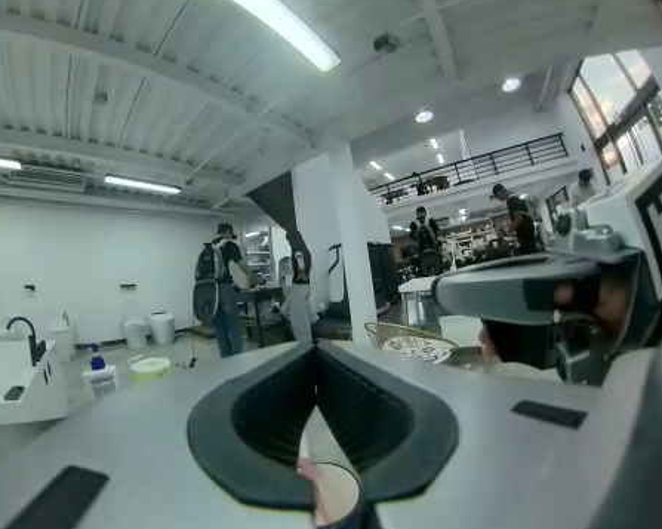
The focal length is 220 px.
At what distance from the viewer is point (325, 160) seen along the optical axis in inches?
125.49

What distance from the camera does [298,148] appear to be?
282.0 centimetres

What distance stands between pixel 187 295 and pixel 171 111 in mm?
3551

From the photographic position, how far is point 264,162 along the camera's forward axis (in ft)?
10.53

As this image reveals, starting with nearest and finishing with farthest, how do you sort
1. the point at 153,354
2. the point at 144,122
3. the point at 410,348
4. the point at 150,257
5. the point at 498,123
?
the point at 410,348 → the point at 144,122 → the point at 153,354 → the point at 150,257 → the point at 498,123

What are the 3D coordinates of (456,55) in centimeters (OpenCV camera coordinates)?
(130.5, -200.2, 148.6)

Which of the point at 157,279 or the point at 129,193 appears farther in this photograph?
the point at 157,279

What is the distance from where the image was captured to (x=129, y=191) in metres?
3.00

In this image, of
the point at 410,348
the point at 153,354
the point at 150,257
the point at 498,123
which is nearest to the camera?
the point at 410,348

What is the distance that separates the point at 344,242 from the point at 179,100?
7.834ft

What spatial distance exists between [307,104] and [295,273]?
79.35 inches

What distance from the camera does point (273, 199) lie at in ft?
13.27

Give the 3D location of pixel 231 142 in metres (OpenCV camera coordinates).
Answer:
(-1.366, -1.663, 2.610)

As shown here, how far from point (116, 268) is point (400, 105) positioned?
16.470 feet

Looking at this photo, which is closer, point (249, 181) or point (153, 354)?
point (153, 354)

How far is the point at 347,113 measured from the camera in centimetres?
239.1

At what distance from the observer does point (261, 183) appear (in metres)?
3.61

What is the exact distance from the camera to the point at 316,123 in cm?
252.9

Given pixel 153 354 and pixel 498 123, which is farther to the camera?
pixel 498 123

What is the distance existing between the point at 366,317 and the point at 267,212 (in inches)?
121.50

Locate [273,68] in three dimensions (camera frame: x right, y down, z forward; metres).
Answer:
(-0.508, -1.781, 1.536)

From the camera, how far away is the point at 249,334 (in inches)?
139.12

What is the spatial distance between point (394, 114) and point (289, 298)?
98.85 inches
